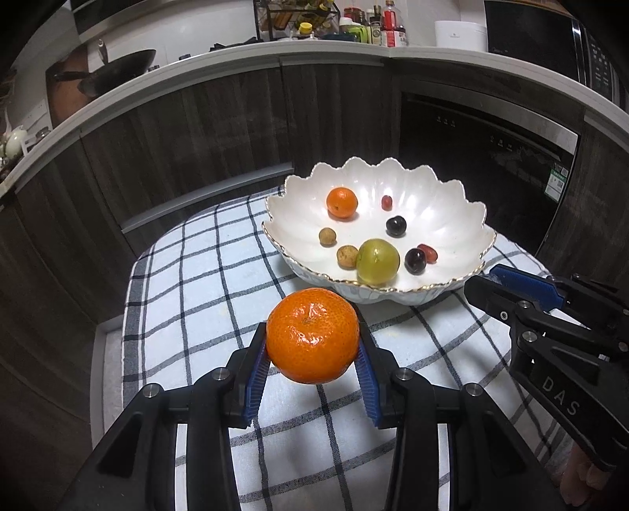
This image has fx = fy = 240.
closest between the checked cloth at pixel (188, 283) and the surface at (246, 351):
the surface at (246, 351)
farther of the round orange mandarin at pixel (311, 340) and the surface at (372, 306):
the surface at (372, 306)
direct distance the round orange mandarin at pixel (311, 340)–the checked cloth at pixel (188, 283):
10.1in
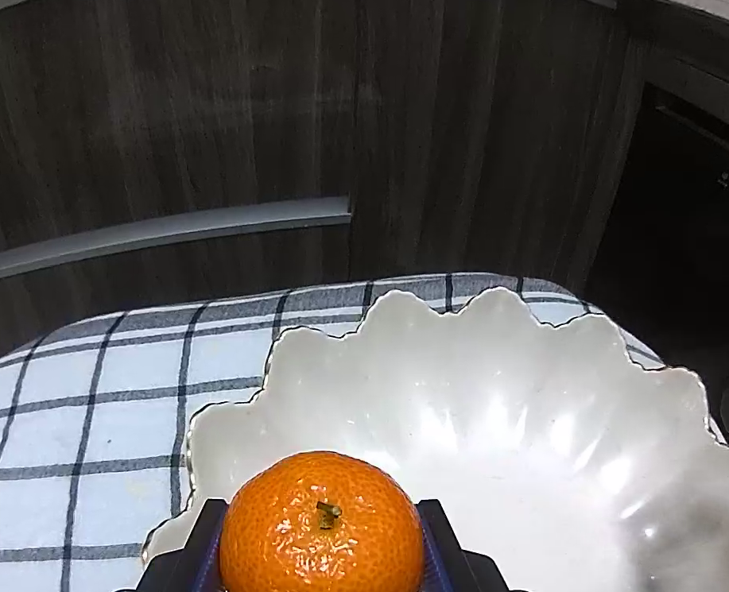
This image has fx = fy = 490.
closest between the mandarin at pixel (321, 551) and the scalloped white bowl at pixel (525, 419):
the mandarin
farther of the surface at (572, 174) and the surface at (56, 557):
the surface at (572, 174)
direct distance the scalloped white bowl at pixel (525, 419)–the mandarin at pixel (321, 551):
8.5in
